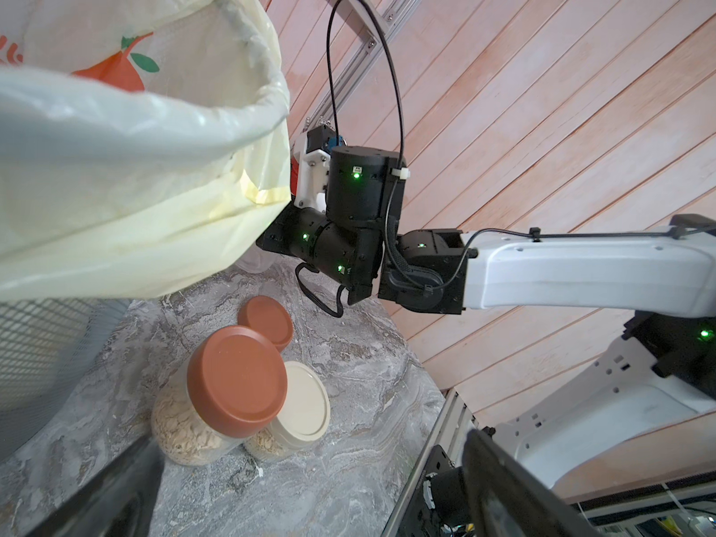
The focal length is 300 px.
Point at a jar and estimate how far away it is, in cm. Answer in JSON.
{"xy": [221, 398], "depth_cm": 21.7}
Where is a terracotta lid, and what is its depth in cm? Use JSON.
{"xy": [236, 370], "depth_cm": 23.8}
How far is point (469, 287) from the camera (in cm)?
26.3
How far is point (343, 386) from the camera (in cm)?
47.4
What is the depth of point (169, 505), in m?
0.25
